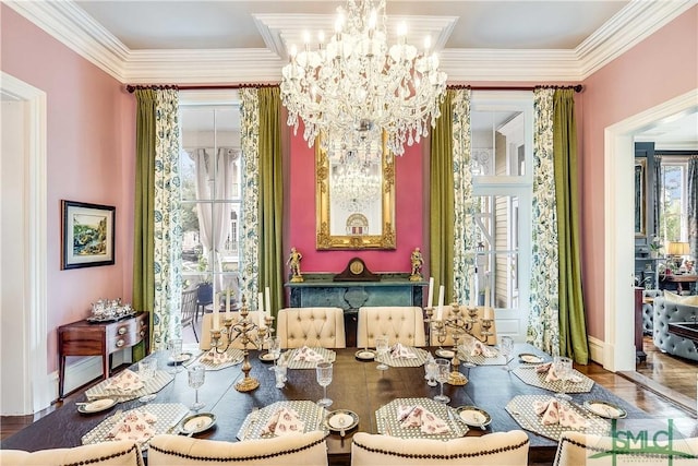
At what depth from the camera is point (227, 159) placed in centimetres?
430

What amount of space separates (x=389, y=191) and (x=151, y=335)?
3.02 metres

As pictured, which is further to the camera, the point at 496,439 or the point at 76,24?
the point at 76,24

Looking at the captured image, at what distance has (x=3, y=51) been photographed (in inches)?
107

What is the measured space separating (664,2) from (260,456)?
4.30m

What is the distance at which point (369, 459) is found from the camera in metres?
0.97

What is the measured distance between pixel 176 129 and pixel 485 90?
3.46 m

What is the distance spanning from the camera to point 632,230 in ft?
12.2

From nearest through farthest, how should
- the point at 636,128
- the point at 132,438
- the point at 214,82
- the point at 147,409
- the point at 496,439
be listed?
the point at 496,439
the point at 132,438
the point at 147,409
the point at 636,128
the point at 214,82

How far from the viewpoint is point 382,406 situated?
1.60m

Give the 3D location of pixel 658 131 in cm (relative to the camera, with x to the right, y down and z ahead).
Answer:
(482, -158, 566)

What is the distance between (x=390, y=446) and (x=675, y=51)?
12.7ft

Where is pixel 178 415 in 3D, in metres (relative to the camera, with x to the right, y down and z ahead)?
(-0.73, 0.78, 1.55)

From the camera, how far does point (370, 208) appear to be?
388 centimetres

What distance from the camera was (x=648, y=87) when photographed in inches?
128

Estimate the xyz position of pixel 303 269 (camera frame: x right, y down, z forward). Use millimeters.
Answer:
(-482, 384, 3871)

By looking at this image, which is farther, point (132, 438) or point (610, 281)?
point (610, 281)

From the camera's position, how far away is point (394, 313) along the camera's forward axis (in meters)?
2.70

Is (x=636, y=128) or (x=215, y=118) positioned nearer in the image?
(x=636, y=128)

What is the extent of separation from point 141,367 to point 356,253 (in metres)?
2.35

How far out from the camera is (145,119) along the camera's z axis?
13.1 feet

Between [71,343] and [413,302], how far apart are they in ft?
10.3

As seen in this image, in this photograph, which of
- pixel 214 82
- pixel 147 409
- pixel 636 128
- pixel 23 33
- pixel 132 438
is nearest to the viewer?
pixel 132 438
